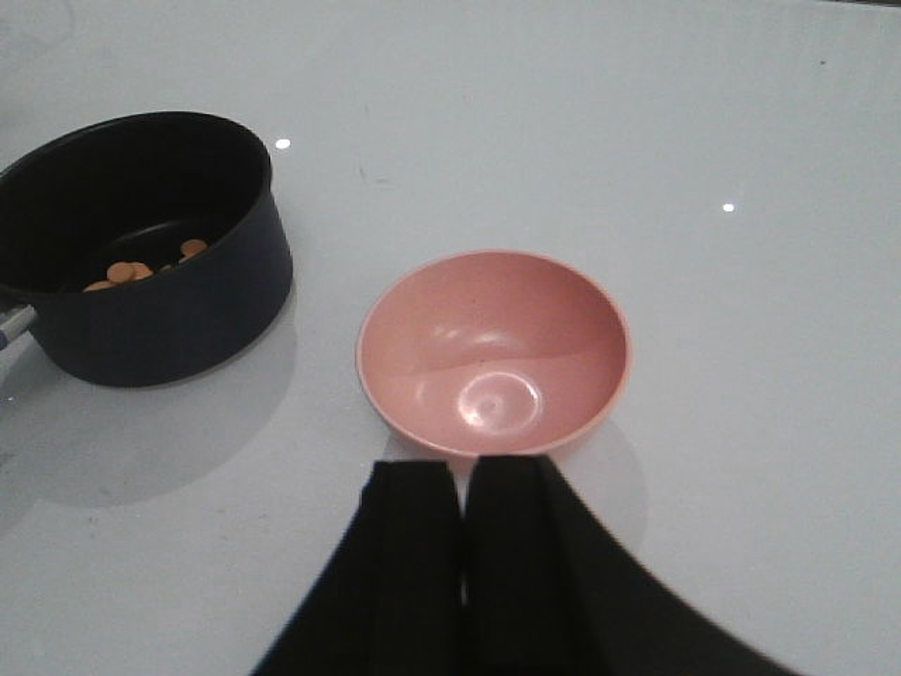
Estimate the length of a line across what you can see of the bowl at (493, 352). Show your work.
Physical span ~ 13.8 cm
Edges: (356, 356), (629, 349)
Span in the image = sqrt((629 - 356)**2 + (356 - 349)**2) = 273 px
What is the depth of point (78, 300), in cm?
35.8
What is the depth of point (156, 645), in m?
0.32
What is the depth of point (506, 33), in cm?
70.8
